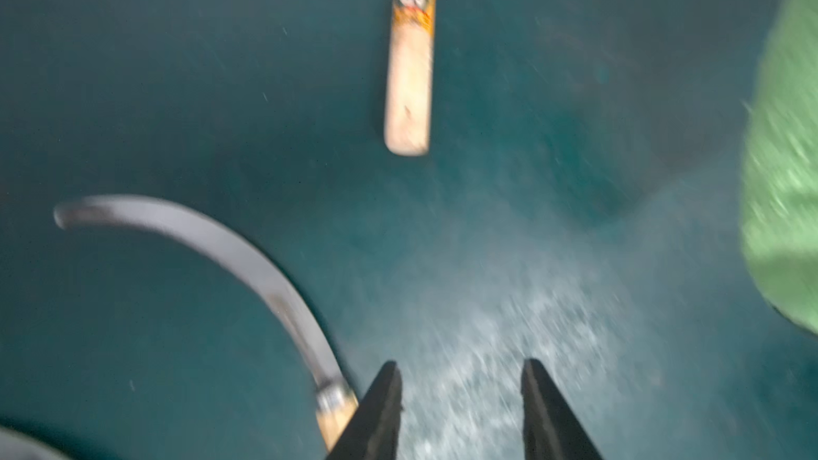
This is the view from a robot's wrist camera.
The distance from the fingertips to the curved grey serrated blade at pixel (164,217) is 18 centimeters.
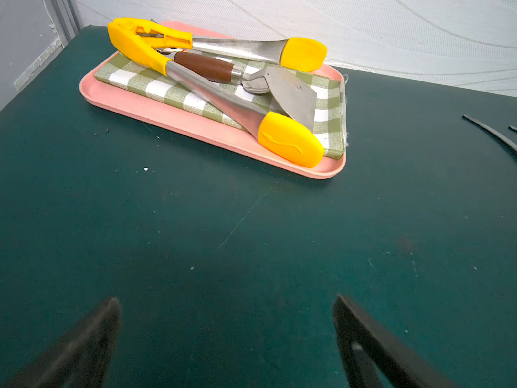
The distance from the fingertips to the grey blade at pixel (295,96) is 24 centimeters.
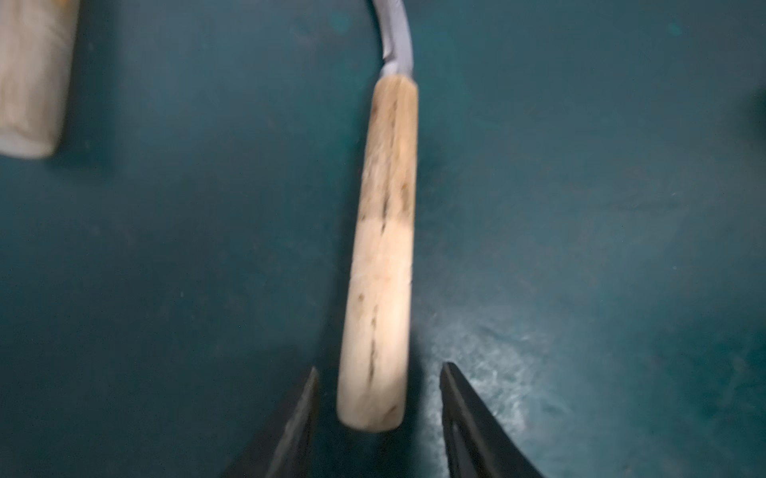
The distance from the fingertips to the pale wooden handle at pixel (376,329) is 2 centimeters.
